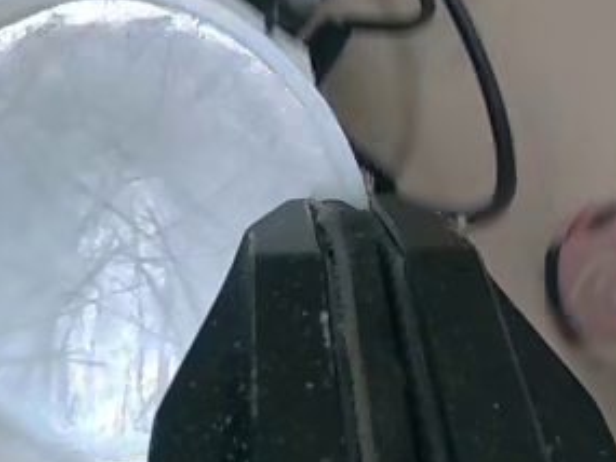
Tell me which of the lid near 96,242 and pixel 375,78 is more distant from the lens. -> pixel 375,78
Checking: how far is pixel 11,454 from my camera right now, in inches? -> 4.2
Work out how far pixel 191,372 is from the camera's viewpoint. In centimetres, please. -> 6.7
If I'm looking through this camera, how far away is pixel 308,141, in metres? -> 0.109
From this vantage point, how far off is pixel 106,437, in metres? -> 0.109
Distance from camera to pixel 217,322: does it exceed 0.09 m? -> Nope.
